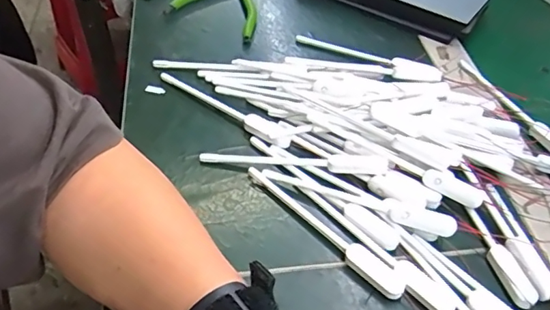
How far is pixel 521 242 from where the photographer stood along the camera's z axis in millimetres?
350

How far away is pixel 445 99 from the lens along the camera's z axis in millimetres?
440

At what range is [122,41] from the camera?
1.025m

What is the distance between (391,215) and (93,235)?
0.198 meters

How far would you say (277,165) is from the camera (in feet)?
1.325

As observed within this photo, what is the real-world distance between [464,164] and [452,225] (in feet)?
0.234

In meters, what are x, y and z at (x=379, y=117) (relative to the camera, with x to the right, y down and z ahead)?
(0.084, -0.030, 0.412)

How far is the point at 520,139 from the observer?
41.8 centimetres

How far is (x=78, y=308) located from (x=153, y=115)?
792 mm

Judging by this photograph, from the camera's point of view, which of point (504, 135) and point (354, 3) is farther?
point (354, 3)

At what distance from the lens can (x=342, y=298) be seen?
1.098ft

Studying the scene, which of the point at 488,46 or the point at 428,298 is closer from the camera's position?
the point at 428,298

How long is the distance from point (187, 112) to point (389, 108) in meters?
0.173

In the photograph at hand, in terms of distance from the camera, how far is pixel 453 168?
1.286 feet

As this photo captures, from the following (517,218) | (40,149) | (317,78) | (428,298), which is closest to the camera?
(40,149)

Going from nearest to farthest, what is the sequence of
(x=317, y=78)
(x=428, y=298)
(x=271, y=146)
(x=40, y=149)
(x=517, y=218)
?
(x=40, y=149)
(x=428, y=298)
(x=517, y=218)
(x=271, y=146)
(x=317, y=78)

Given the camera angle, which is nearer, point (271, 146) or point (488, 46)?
point (271, 146)

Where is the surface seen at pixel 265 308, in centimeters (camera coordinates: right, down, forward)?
(-0.5, 7.0, 23.6)

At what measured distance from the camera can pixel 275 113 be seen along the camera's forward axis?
1.452 feet

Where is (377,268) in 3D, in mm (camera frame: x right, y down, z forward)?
(68, 75, 342)

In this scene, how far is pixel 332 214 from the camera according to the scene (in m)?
0.376

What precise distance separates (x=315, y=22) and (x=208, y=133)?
214mm

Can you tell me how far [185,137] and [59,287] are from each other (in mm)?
836
